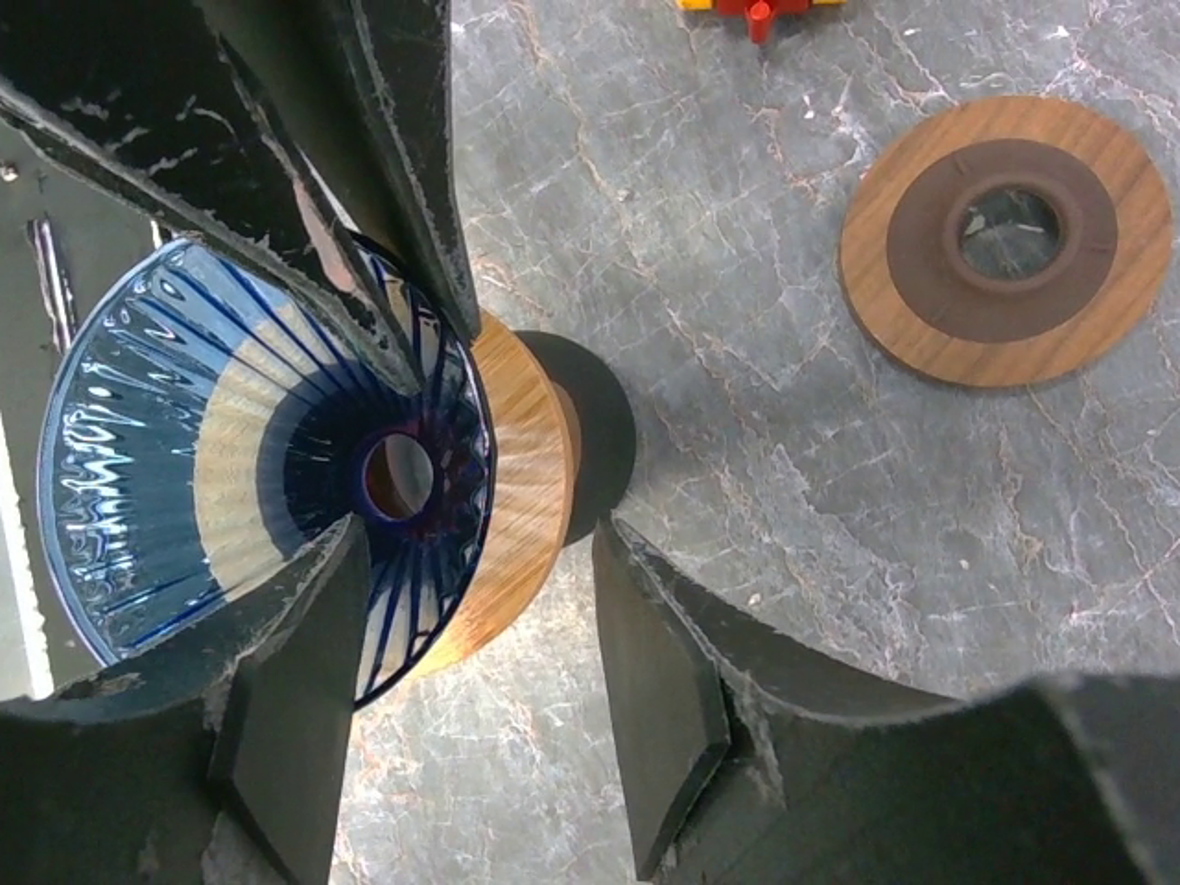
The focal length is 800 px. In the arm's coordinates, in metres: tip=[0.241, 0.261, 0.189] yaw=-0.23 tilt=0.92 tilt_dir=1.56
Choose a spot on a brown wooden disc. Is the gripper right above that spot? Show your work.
Brown wooden disc: at (978, 330)
Where the gripper would land: (521, 519)
Error right in the picture ≈ 0.130 m
Error up in the picture ≈ 0.056 m
Picture right, in the arm's axes = (cos(yaw), sin(yaw)) = (cos(-0.23), sin(-0.23)) = (0.974, -0.228)
Picture up, in the arm's axes = (-sin(yaw), cos(yaw)) = (0.228, 0.974)
Move = error right × picture right + error up × picture up = 0.130 × (0.974, -0.228) + 0.056 × (0.228, 0.974) = (0.139, 0.025) m
Goal = tip + move = (0.241, 0.261) + (0.139, 0.025) = (0.380, 0.286) m
Distance to move = √(0.139² + 0.025²) = 0.141 m
Lined up (within 0.02 m)? 0.141 ≥ 0.02, so no
